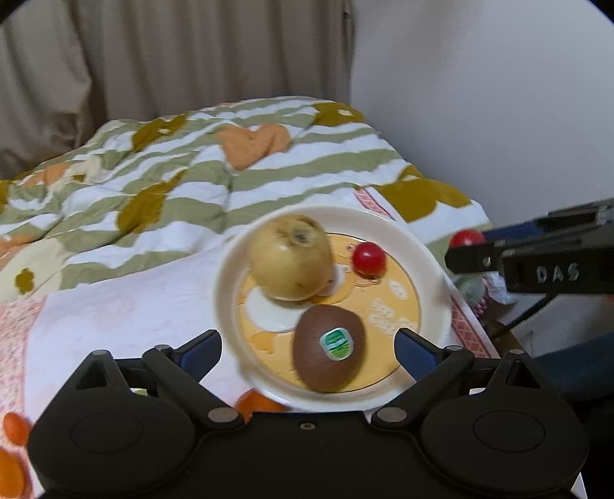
<question>At what distance from the camera does point 350,214 appear in cm?</question>
<answer>28.8 centimeters</answer>
<question>Work out which of point 293,60 and point 410,400 is closer to the camera.</question>
<answer>point 410,400</answer>
<question>How far is point 252,326 from where the picture was taken in cm?</question>
<answer>23.4 centimeters</answer>
<question>Pick the nearer of point 454,51 and point 175,315.</question>
<answer>point 175,315</answer>
<question>From where this photo was taken, how far away is point 318,70 in cm?</question>
<answer>112.8 centimeters</answer>
<question>Please give distance of point 454,51 from point 318,70. Answer in cm.</question>
<answer>75.9 centimeters</answer>
